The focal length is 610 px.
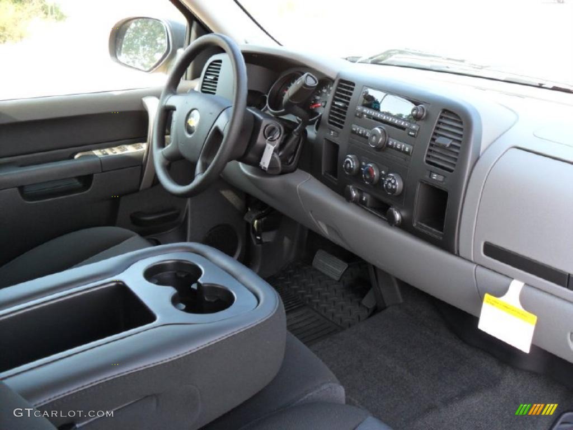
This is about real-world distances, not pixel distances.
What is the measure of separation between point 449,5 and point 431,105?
966mm

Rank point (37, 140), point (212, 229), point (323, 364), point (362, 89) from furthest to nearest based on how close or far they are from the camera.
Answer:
point (212, 229)
point (37, 140)
point (362, 89)
point (323, 364)

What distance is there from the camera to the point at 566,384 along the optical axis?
201cm

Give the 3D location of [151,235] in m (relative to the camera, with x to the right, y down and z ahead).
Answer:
(-0.56, 0.09, 2.52)

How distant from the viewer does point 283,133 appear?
6.75ft

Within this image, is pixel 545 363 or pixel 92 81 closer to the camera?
pixel 545 363

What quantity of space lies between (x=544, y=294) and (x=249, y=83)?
1296 mm

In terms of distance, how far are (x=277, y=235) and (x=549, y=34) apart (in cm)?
140

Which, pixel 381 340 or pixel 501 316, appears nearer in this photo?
pixel 501 316

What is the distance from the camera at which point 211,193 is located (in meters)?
2.62

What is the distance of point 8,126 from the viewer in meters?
2.16

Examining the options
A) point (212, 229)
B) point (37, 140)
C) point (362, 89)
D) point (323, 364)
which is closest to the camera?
point (323, 364)

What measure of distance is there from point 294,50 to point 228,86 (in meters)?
0.28

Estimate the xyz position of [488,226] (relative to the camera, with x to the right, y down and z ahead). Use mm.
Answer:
(506, 29, 1533)

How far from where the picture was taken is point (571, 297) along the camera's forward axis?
1.44 m

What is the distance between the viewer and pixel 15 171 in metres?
2.16

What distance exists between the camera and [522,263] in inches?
58.7

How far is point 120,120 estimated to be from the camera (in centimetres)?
246

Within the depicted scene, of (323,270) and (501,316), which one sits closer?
(501,316)

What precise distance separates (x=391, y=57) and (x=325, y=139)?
47cm

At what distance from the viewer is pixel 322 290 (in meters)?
2.64

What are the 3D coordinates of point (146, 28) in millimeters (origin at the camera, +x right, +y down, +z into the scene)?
(-588, -786, 2574)

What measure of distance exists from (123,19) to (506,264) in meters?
1.82
